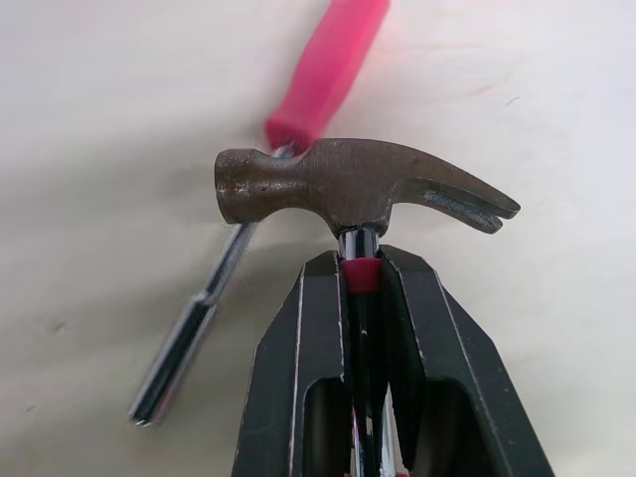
Input: How far into the scene is the point at (425, 334), counting from the camera?
Output: ~6.3cm
Input: Along the viewing direction, how far away is the point at (307, 114)?
Output: ~12.2cm
Input: what depth is the point at (164, 274) at
Output: ~11.5cm
Input: Which is closer to the camera if you compare the point at (275, 331) and the point at (44, 354)?
Output: the point at (275, 331)
